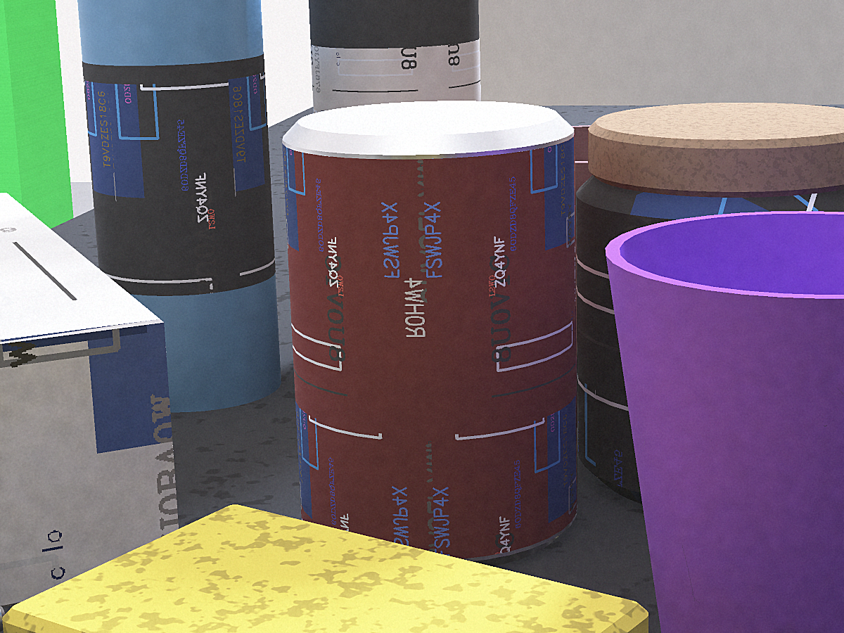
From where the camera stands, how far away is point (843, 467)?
31.1cm

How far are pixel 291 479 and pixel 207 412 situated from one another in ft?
0.247

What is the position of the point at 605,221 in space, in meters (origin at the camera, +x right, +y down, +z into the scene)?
(0.049, -0.025, 0.435)

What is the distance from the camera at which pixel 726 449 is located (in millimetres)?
317

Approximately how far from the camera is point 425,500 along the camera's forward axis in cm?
40.2

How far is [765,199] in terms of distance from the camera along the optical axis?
41.7 cm

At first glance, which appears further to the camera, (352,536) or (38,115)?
(38,115)

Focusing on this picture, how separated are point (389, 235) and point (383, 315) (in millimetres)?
20

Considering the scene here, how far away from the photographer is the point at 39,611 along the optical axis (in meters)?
0.308

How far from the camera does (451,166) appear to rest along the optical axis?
38.1cm

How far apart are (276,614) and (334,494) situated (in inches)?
4.31

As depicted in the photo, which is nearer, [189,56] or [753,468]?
[753,468]

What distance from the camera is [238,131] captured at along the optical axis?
0.534 meters

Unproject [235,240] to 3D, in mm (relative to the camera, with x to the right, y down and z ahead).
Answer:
(-62, -25, 540)

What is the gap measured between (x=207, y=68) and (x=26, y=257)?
9.1cm

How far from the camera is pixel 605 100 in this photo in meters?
5.094

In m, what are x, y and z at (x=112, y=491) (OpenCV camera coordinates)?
(-0.076, 0.043, 0.402)

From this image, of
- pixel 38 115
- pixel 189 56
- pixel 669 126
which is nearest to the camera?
pixel 669 126

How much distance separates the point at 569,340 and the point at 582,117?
83.9cm

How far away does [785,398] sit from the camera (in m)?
0.307

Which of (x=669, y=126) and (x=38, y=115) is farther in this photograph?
(x=38, y=115)

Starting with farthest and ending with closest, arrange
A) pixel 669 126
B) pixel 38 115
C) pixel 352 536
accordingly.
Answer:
pixel 38 115
pixel 669 126
pixel 352 536

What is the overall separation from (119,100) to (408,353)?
179 mm
